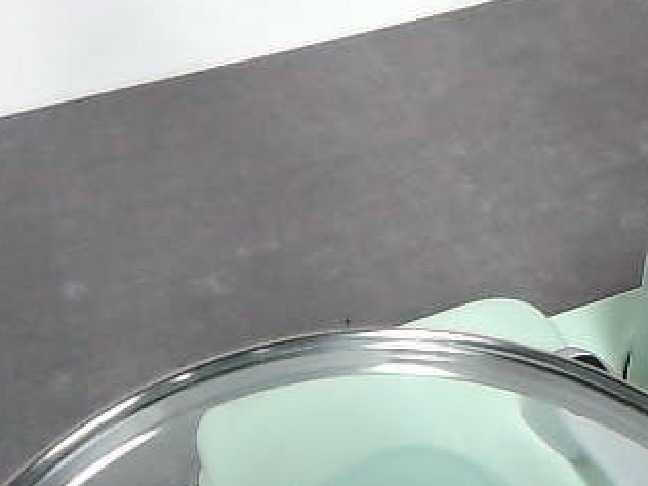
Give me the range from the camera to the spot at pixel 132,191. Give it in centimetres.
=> 63.1 cm.
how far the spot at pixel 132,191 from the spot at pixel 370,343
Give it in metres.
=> 0.459 m.
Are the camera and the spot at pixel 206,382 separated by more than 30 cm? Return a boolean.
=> False
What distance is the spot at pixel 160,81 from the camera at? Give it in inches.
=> 28.4 in.
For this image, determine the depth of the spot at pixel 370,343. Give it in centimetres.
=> 19.6 cm.
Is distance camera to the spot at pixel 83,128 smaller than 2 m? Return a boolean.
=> True
